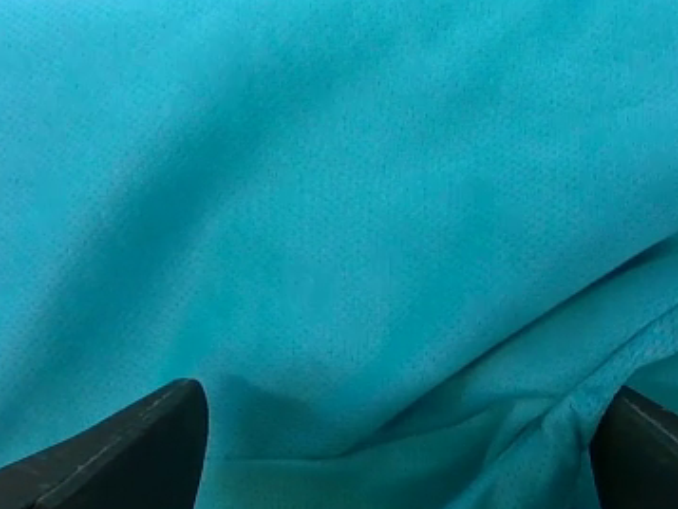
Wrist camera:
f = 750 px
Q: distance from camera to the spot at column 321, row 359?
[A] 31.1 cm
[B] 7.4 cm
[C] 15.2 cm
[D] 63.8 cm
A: C
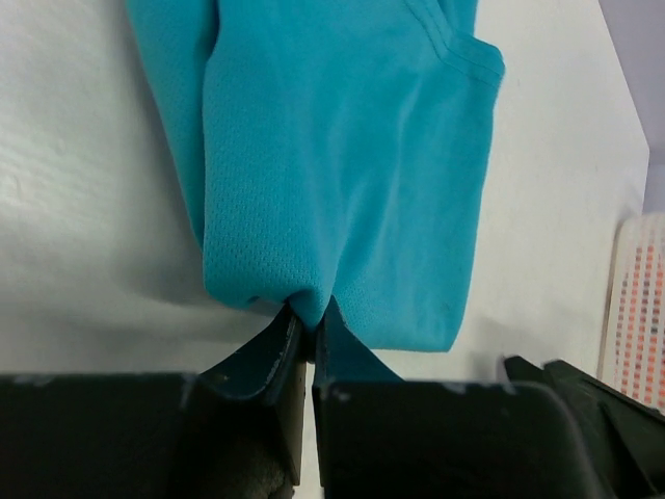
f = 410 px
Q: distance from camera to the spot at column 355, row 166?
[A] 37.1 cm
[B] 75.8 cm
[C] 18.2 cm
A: C
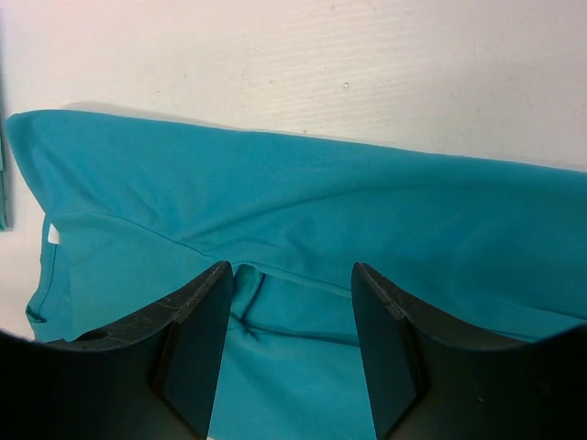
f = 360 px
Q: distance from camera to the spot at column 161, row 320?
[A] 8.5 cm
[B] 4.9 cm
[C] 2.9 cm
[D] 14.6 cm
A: A
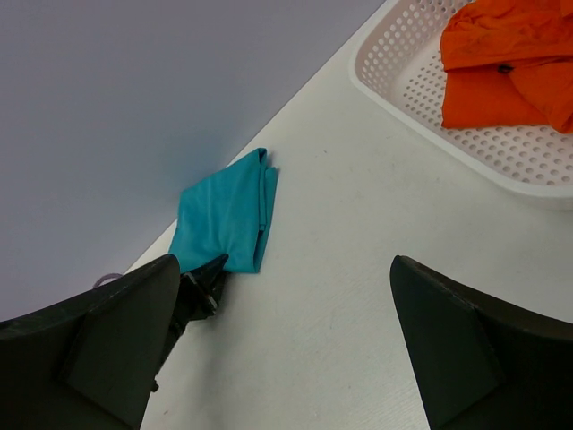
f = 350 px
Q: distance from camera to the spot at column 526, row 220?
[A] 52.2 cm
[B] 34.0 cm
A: B
